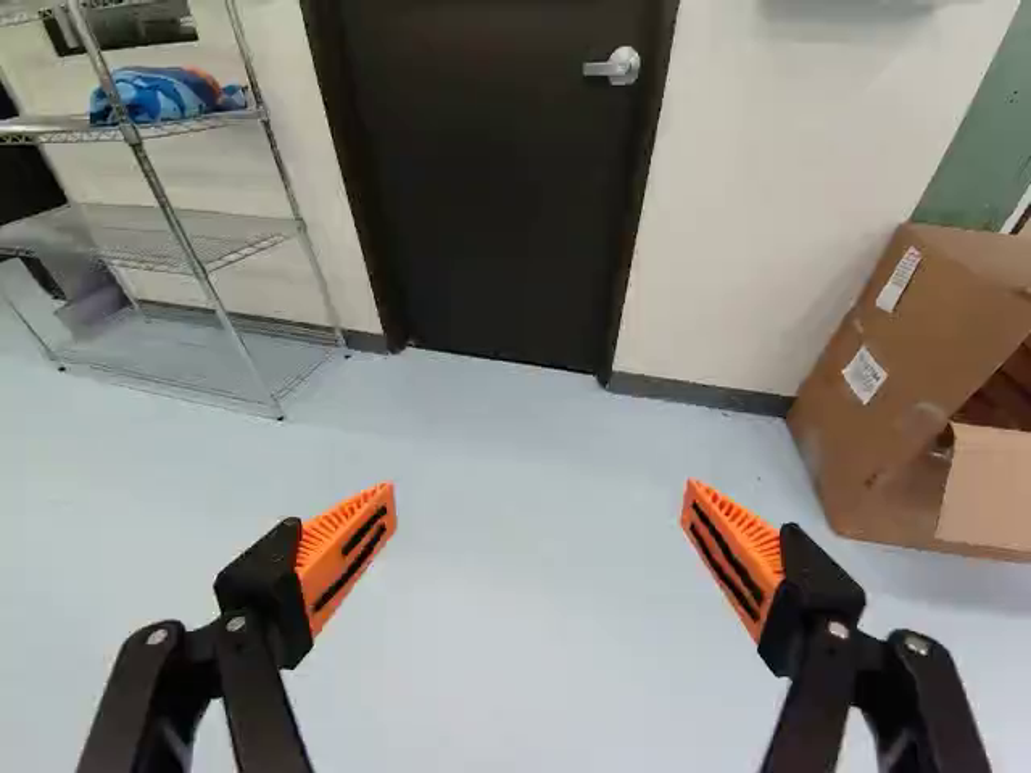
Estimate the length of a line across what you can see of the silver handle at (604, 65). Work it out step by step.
Real size ≈ 13.9 cm
Edges: (583, 65), (640, 65)
Size in the image = 640 - 583 = 57 px
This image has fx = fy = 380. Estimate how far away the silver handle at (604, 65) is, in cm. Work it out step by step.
Distance = focal length × real size / size in the image = 380 × 13.9 / 57 = 92.7 cm
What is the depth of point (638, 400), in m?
1.438
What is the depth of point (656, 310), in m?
1.258
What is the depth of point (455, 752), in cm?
68.0
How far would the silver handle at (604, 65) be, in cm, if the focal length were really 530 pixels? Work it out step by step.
Distance = focal length × real size / size in the image = 530 × 13.9 / 57 = 129.2 cm
